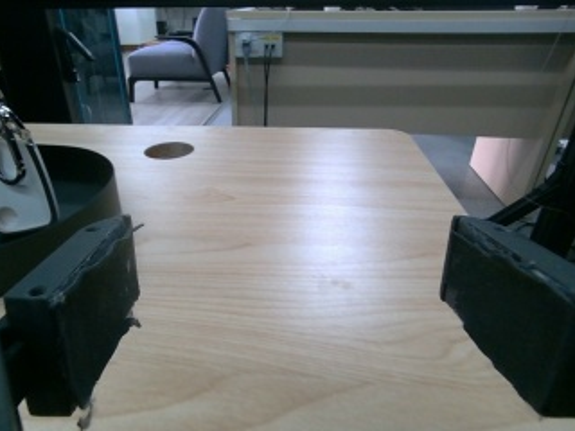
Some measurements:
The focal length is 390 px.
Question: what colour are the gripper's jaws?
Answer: black

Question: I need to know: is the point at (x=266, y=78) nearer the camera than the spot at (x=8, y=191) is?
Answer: no

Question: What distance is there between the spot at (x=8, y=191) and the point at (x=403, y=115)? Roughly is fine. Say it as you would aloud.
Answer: one hundred forty-one centimetres

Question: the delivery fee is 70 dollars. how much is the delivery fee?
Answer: 70 dollars

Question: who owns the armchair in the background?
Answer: i can't tell who owns it from the photo.

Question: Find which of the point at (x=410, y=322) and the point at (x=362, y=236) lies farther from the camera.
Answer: the point at (x=362, y=236)

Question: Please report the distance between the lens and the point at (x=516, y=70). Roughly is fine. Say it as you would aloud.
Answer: one hundred thirty-six centimetres

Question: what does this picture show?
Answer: a mostly empty wooden table seen between two gripper jaws, with a dark round container on the left and an armchair in the background.

